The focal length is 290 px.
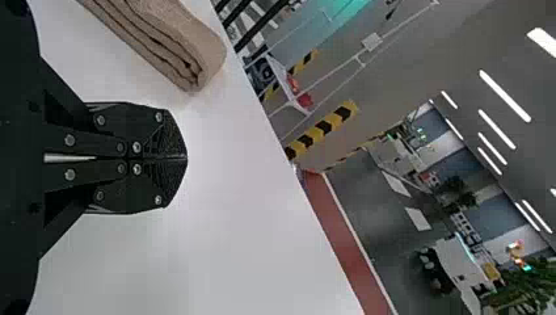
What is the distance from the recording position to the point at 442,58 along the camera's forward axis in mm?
2094

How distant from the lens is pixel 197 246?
0.892 feet

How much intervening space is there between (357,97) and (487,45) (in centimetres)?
109.0

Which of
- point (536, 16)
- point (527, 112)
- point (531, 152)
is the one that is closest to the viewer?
point (536, 16)

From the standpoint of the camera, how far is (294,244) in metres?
0.40

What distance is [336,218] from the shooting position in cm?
283.2

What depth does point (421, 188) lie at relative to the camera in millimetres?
11532

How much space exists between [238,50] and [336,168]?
2161 mm

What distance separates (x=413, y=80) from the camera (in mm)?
2194

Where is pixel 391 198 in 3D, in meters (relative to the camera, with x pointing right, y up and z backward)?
(2.200, -0.858, -5.728)

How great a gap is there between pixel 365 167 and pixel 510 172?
6.45 meters

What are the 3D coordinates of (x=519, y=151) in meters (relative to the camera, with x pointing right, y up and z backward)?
(5.566, 0.110, -6.605)

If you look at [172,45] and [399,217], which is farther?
[399,217]

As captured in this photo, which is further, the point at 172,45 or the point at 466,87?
the point at 466,87

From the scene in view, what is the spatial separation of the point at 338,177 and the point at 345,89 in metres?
1.69

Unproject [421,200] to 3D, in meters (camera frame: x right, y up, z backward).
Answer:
(4.605, -1.451, -9.373)

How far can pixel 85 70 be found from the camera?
29.0 centimetres

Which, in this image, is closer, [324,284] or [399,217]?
[324,284]

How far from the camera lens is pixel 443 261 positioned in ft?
14.04

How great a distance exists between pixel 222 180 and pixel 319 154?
7.640 ft

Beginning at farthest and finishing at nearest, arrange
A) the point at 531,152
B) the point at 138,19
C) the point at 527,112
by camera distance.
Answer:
the point at 531,152
the point at 527,112
the point at 138,19

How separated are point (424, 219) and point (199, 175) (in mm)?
7991

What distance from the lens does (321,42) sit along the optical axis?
244.6cm
